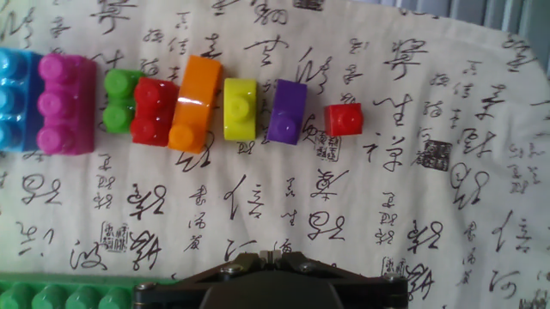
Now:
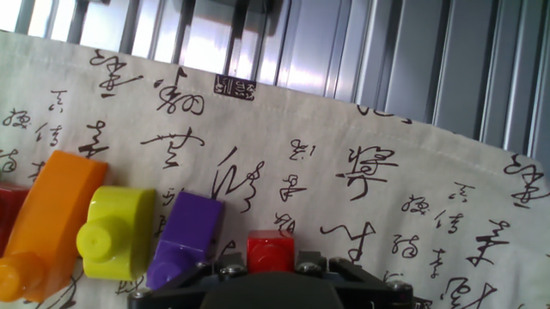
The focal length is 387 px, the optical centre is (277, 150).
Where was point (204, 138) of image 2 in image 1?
[288, 42]
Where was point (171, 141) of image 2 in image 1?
[265, 45]
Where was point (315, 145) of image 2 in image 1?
[368, 41]
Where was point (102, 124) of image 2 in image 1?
[216, 35]
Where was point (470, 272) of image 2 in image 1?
[477, 124]
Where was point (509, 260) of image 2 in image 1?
[504, 113]
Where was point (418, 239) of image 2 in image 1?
[442, 103]
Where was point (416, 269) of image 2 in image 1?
[440, 123]
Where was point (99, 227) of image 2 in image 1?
[240, 97]
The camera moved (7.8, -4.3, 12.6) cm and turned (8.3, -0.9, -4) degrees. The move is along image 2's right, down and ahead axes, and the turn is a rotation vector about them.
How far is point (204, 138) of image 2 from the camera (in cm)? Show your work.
Match in image 1: (288, 42)
Lens distortion: small
With the camera's turn undone = (288, 42) rotated by (-8.3, 0.9, 4) degrees = (299, 102)
Shift in x = 299 - 204 = 95 px
Pixels from centre = 299 - 277 = 22 px
Depth = (focal length * move right - pixels from centre * move ahead) / shift = (387 * 7.8 - 22 * 12.6) / 95 = (3018.6 - 277.2) / 95 = 2741.4 / 95 = 28.9 cm
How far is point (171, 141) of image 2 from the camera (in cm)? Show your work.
Match in image 1: (265, 45)
Lens distortion: small
With the camera's turn undone = (265, 45) rotated by (-8.3, 0.9, 4) degrees = (277, 103)
Shift in x = 277 - 171 = 106 px
Pixels from centre = 277 - 277 = 0 px
Depth = (focal length * move right - pixels from centre * move ahead) / shift = (387 * 7.8 - 0 * 12.6) / 106 = (3018.6 - 0) / 106 = 3018.6 / 106 = 28.5 cm
